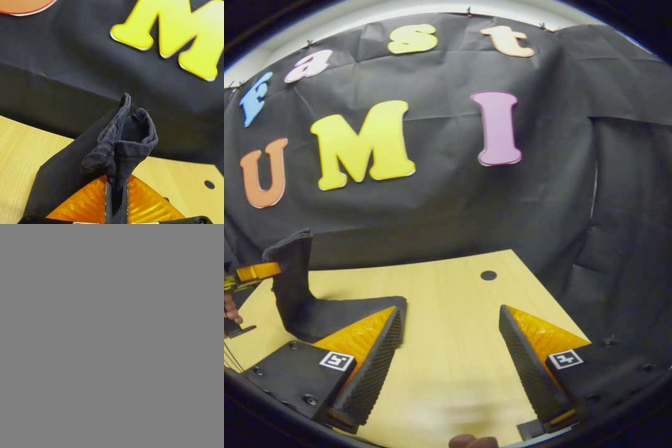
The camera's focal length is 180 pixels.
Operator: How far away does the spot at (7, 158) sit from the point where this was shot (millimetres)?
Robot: 333 millimetres.
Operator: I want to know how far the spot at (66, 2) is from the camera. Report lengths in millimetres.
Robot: 326 millimetres.
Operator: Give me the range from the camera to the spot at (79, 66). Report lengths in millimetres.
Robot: 403 millimetres.
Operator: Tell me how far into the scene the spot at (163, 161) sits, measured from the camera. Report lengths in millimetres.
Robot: 572 millimetres.
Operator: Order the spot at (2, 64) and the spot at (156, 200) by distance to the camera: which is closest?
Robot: The spot at (156, 200).
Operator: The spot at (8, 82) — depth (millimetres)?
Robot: 406 millimetres.
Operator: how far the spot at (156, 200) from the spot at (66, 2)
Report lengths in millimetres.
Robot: 449 millimetres.
